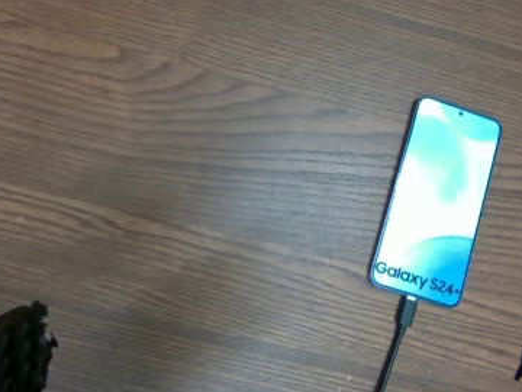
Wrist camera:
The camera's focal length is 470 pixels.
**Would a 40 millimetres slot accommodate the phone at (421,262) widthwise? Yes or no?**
no

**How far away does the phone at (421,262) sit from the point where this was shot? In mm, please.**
367 millimetres

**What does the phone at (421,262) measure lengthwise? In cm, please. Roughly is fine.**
16 centimetres

